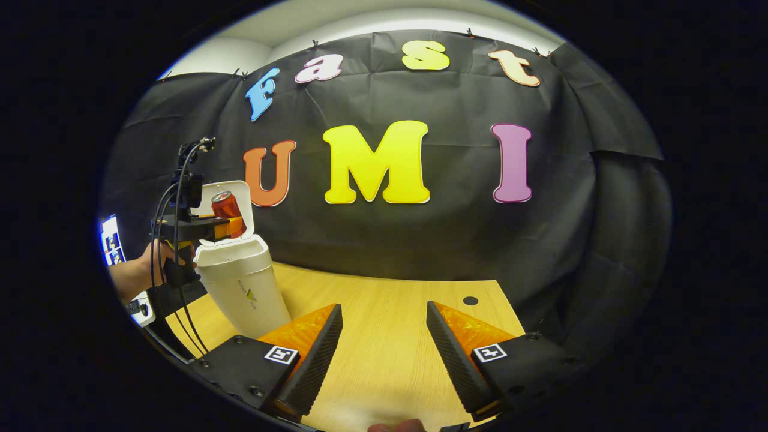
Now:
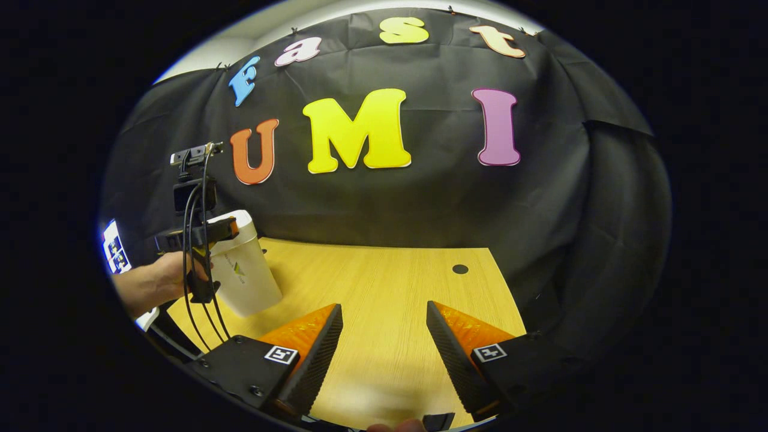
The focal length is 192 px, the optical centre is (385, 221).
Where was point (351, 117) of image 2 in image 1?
[373, 148]
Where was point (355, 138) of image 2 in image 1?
[375, 171]
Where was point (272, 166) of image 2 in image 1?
[286, 190]
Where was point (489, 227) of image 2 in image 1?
[499, 261]
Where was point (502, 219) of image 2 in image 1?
[511, 253]
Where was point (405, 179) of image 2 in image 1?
[423, 215]
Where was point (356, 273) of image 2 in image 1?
[368, 304]
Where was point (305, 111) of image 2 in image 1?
[325, 137]
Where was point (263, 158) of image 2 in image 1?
[277, 181]
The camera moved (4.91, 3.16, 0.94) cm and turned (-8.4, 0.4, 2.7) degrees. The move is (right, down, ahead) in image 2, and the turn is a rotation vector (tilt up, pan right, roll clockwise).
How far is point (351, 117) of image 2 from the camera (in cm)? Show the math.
In image 1: (373, 148)
Lens distortion: too large to triangulate
Depth by eye ~ 53.6 cm
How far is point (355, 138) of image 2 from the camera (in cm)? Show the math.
In image 1: (375, 171)
Lens distortion: too large to triangulate
Depth by eye ~ 56.4 cm
